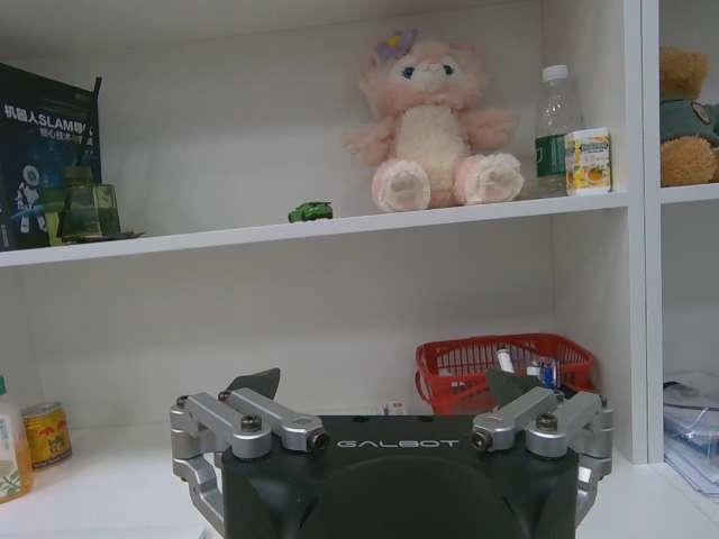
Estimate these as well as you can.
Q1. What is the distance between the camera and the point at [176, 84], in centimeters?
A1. Roughly 75.1 centimeters

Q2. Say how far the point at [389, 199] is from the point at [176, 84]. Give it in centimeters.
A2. Roughly 46.9 centimeters

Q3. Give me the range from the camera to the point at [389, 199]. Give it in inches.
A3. Roughly 21.5 inches

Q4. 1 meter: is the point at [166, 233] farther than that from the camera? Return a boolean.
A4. False

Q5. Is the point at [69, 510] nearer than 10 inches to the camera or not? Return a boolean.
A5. False

